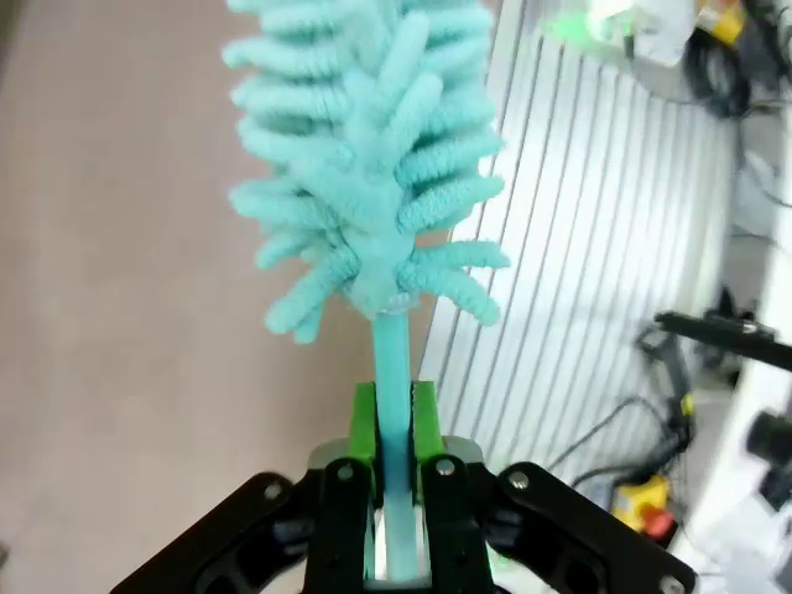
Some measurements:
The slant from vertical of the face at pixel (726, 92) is 79°.
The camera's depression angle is 76°.
